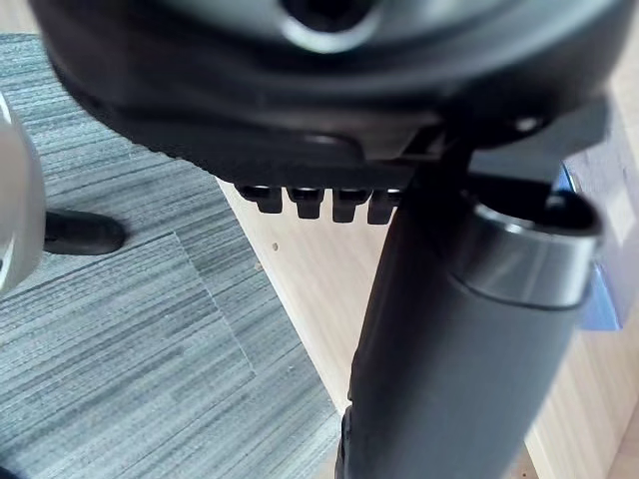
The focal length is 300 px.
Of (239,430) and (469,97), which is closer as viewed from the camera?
(469,97)

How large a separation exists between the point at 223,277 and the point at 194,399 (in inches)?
8.88

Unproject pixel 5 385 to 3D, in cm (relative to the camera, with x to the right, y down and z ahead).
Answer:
(-47.2, 19.0, 41.7)

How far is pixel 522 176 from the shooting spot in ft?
0.158

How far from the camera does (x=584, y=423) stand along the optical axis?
0.316 metres

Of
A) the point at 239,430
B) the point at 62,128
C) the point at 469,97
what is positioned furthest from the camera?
the point at 239,430

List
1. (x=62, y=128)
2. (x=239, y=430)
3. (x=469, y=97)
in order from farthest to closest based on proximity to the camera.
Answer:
(x=239, y=430), (x=62, y=128), (x=469, y=97)

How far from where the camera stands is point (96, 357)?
478mm

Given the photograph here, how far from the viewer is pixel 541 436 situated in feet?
0.888

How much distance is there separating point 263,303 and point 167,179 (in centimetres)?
30.0

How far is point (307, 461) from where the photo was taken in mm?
643

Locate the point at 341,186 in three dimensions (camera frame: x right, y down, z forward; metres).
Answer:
(0.003, -0.017, 0.075)

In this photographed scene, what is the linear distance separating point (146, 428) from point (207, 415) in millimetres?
97

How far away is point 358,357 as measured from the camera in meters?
0.066

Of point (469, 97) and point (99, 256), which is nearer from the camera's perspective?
point (469, 97)

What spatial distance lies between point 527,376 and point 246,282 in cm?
60.1

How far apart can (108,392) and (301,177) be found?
0.592 m

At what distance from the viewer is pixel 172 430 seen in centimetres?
52.1

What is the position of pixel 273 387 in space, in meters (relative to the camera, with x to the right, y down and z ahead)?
(-0.122, 0.276, 0.619)

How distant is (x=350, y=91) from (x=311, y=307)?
0.591m

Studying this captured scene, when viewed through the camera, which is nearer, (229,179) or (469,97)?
(469,97)

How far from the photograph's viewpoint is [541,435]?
27.1 cm

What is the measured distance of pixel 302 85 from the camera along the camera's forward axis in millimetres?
45
